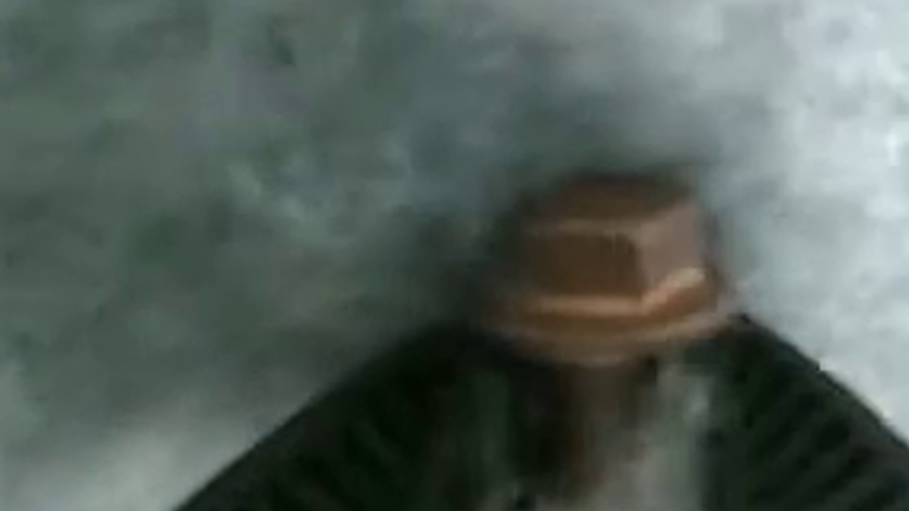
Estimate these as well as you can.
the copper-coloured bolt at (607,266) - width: 0.8 inches
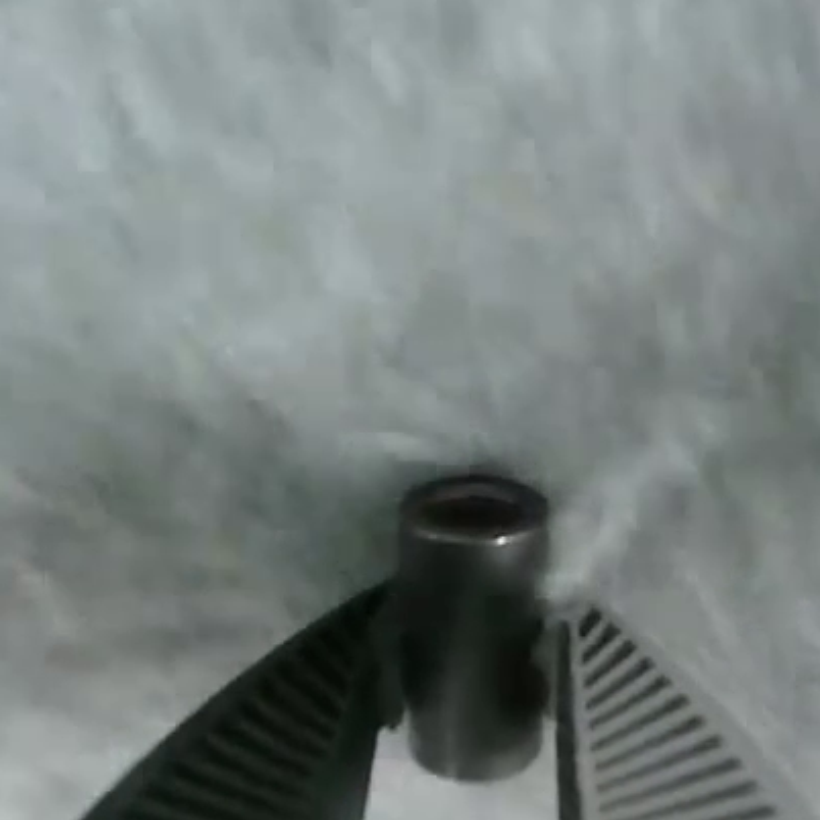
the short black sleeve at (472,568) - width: 0.7 inches
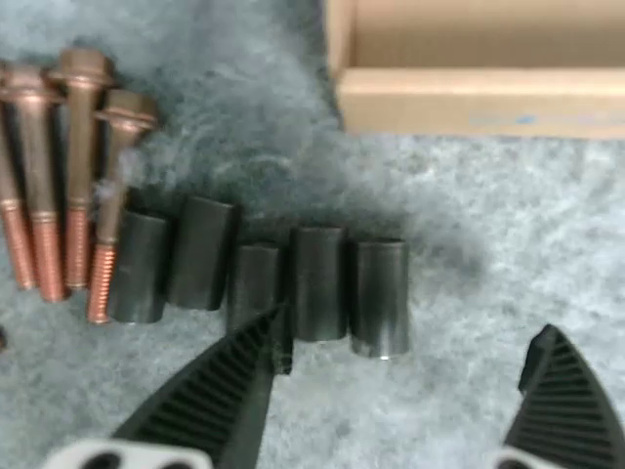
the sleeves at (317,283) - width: 0.7 inches
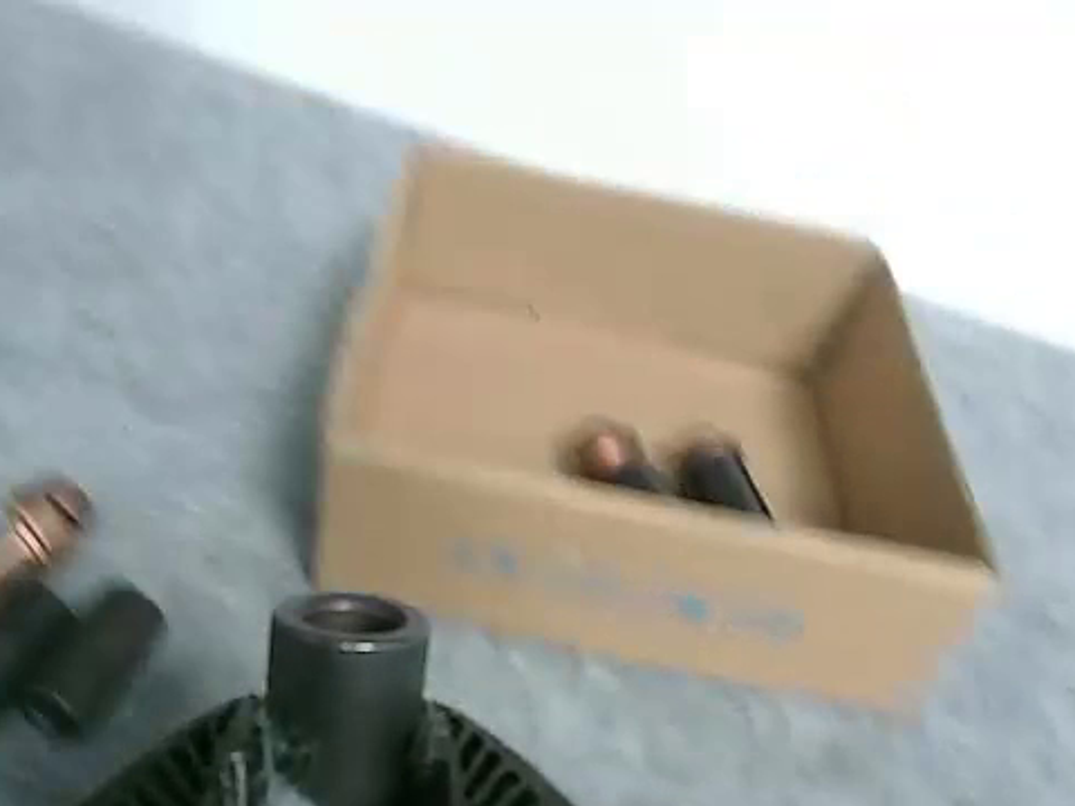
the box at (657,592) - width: 6.1 inches
